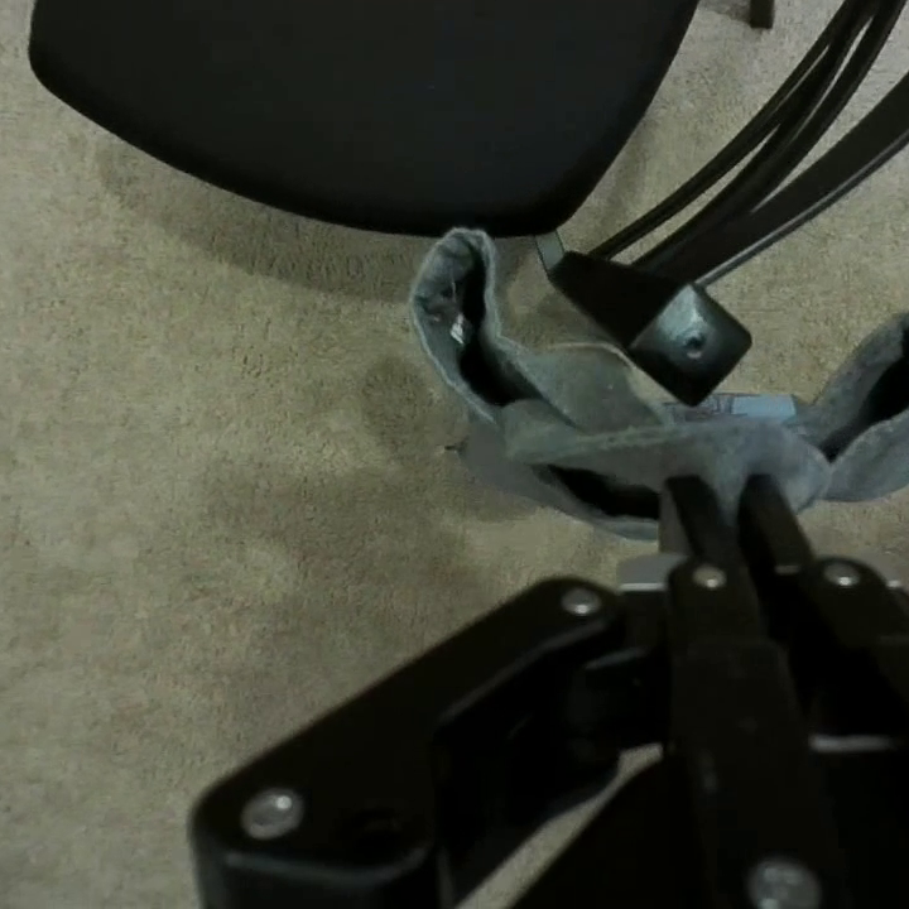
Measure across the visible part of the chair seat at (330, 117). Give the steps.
Actual span ≈ 40.1 cm
Endpoints: (87, 117), (640, 117)
Span in the image = 640 − 87 = 553 px
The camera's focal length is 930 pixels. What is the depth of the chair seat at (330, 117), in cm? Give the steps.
Distance from the camera = focal length × actual span / span in the image = 930 × 40.1 / 553 = 67.4 cm
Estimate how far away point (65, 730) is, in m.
1.238
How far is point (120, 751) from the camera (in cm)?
123.6
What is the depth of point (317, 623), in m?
1.190
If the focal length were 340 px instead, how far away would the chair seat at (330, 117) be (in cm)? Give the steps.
Distance from the camera = focal length × actual span / span in the image = 340 × 40.1 / 553 = 24.7 cm
